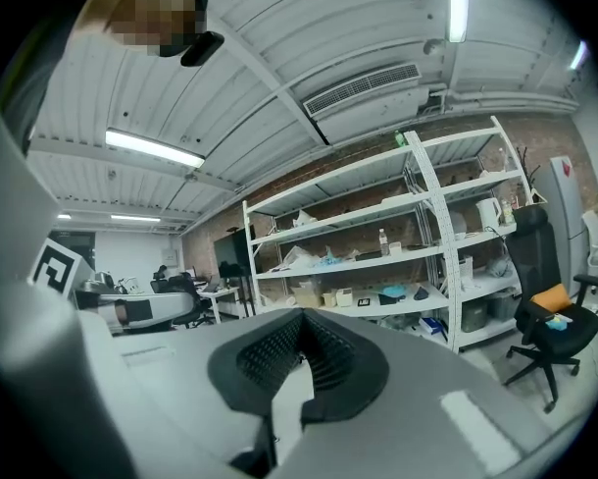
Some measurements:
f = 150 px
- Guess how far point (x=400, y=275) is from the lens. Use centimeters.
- 146.6 cm or so.
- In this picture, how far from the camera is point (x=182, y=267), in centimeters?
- I'd estimate 461.6 cm.
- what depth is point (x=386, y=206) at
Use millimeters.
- 1017 mm.
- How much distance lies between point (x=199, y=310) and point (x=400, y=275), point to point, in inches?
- Just about 124.1 in.
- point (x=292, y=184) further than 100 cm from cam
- yes
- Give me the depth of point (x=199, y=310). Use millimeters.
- Its depth is about 2238 mm.
